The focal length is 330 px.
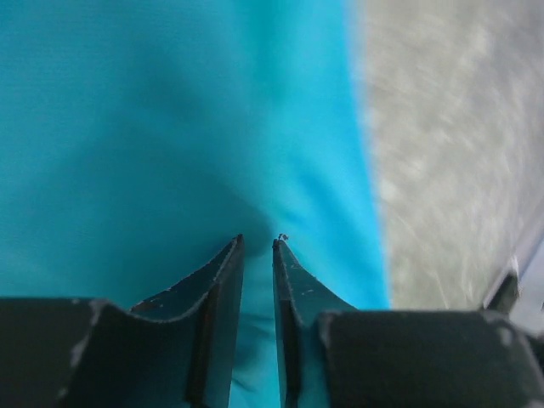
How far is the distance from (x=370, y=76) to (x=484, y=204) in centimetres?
25.3

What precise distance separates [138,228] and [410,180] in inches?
8.19

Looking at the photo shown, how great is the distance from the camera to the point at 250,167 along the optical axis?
6.32 inches

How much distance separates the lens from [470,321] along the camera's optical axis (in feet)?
0.109

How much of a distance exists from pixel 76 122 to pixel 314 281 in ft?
0.315

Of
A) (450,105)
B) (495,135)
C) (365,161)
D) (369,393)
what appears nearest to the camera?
(369,393)

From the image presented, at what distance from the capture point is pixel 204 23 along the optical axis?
132mm

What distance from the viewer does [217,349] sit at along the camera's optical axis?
3.10 inches

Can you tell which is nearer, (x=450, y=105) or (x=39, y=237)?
(x=39, y=237)

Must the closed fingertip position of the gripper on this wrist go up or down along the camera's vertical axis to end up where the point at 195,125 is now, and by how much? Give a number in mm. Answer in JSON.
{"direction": "up", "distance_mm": 52}

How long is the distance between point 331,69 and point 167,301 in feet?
0.504

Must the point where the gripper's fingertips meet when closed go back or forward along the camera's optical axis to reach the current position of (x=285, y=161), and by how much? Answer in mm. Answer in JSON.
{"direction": "forward", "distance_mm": 24}

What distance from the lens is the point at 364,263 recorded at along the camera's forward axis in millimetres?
234

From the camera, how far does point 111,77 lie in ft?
0.385

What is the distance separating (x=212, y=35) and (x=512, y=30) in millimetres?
323

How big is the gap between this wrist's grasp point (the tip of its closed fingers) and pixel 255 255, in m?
0.025

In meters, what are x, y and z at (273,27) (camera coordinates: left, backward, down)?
(-0.001, -0.152, -0.082)

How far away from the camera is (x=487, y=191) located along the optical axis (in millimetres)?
362

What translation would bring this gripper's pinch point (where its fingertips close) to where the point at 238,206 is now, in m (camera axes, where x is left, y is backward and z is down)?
(0.010, -0.011, -0.017)

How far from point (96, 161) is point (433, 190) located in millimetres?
264

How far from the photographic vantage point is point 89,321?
3.3 centimetres

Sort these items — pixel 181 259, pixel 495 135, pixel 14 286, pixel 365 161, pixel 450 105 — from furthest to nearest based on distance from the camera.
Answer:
pixel 495 135 → pixel 450 105 → pixel 365 161 → pixel 181 259 → pixel 14 286

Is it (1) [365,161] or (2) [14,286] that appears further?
(1) [365,161]

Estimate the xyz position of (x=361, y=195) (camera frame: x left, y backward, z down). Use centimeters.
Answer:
(-6.0, -22.0, -0.7)

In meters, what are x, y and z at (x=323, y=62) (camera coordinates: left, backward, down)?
(-0.028, -0.177, -0.077)

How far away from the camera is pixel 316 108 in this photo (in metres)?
0.180

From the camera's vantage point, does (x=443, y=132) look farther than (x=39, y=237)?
Yes
